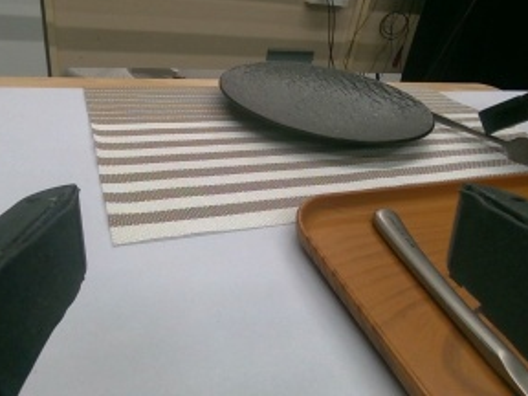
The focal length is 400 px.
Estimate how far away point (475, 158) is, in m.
0.358
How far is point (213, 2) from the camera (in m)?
1.414
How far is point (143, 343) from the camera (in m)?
0.160
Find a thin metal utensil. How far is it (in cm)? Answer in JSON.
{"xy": [495, 352], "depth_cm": 16.6}
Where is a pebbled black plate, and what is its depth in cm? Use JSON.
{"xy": [323, 101], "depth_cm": 41.7}
